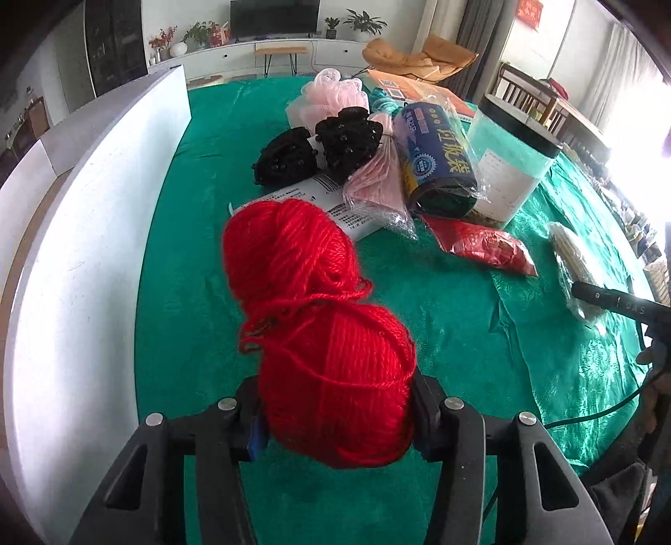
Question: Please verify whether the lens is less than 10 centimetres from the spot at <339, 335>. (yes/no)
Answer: Yes.

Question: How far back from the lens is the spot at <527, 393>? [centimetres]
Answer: 15.0 centimetres from the camera.

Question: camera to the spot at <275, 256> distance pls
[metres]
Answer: 0.087 metres or so.

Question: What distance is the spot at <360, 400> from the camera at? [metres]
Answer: Roughly 0.074 metres.

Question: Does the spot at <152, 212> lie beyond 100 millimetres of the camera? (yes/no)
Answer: Yes.

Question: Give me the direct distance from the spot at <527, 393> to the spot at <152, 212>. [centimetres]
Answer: About 36.2 centimetres, straight-line.

